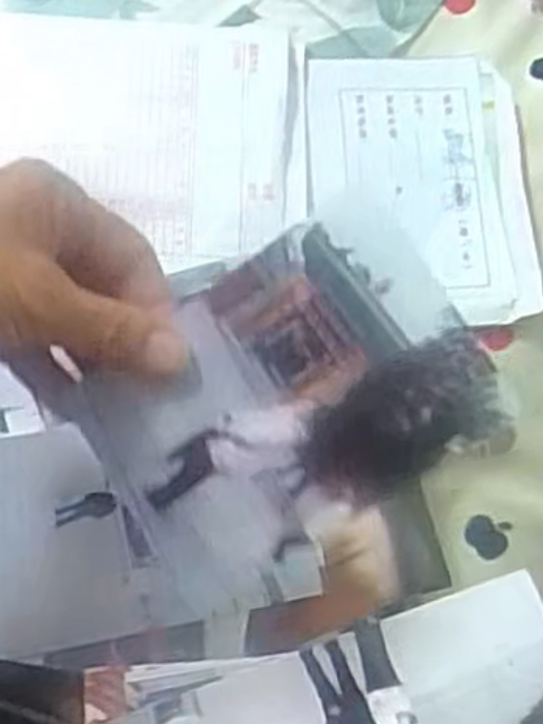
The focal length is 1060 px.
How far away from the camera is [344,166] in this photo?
50.8 centimetres

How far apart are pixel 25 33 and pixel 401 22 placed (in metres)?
0.19

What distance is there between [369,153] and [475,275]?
0.08 m

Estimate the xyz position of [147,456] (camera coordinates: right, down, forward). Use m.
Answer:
(-0.042, 0.032, 0.356)

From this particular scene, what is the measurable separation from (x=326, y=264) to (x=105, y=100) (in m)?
0.20

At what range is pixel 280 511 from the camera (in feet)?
1.13

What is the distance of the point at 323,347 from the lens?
34.1 centimetres

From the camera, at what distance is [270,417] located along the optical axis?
0.35 m

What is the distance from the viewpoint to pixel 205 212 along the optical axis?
1.586 ft

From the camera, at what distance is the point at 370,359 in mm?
337

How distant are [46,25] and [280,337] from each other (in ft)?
0.86

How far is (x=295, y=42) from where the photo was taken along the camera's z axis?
1.726 feet

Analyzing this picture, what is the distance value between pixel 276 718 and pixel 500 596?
7.0 centimetres

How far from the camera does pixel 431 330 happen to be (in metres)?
0.33

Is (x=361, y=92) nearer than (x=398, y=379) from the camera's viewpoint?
No

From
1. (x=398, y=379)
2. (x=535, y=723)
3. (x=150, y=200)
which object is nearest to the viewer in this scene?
(x=535, y=723)

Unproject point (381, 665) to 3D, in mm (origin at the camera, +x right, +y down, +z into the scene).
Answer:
(30, 84, 294)

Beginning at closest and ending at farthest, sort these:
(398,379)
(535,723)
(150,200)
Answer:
(535,723) < (398,379) < (150,200)

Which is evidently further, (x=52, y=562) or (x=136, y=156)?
(x=136, y=156)

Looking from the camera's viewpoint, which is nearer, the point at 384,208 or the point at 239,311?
the point at 239,311

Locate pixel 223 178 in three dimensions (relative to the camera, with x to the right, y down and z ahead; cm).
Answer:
(-2.2, -8.4, 48.8)

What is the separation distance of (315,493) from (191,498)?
0.04m

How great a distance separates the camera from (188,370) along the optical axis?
13.78 inches
